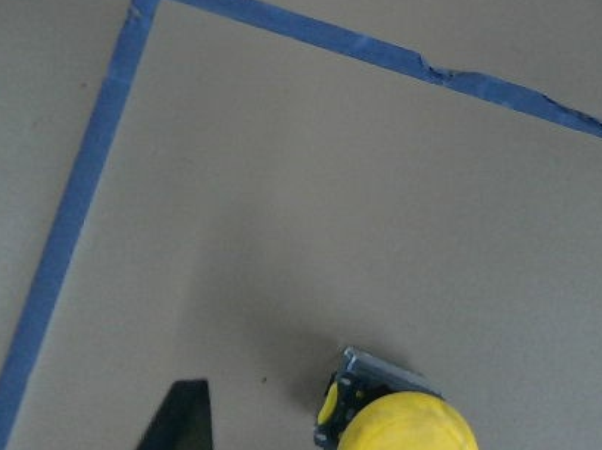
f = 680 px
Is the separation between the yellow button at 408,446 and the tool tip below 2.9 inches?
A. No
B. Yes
B. Yes
